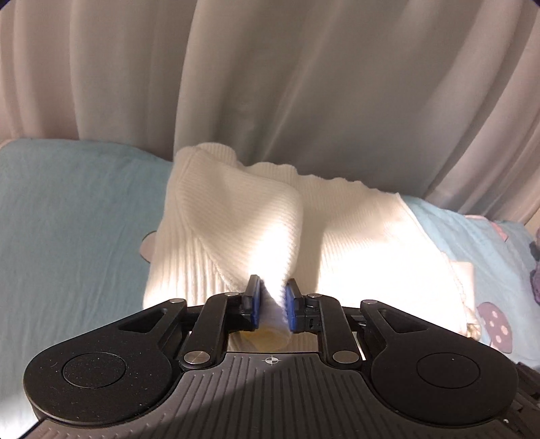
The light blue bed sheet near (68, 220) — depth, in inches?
7.7 in.
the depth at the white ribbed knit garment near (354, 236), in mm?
250 mm.
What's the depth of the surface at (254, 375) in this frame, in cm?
5.4 cm.
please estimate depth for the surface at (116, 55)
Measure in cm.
22.9 cm.
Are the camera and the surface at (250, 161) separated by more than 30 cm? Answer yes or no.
Yes.
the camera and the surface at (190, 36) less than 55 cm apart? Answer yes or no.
Yes.
